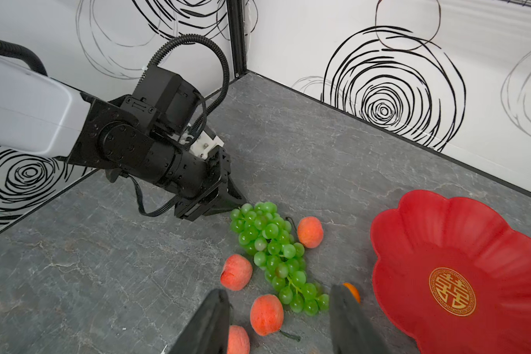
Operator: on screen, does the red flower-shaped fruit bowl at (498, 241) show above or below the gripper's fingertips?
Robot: Above.
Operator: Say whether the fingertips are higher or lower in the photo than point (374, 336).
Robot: Higher.
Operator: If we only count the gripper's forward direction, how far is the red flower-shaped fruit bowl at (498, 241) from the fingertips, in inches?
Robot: 8.8 in.
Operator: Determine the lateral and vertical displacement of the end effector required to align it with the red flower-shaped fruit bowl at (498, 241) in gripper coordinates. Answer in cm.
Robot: Right 33.1 cm, down 20.0 cm.
